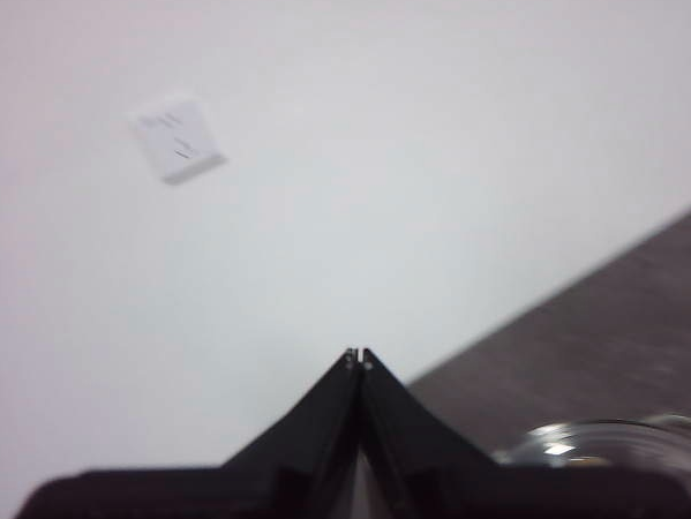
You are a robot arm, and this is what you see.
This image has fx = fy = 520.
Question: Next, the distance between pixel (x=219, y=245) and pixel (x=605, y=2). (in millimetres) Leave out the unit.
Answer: 739

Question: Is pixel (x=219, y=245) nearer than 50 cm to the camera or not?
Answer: No.

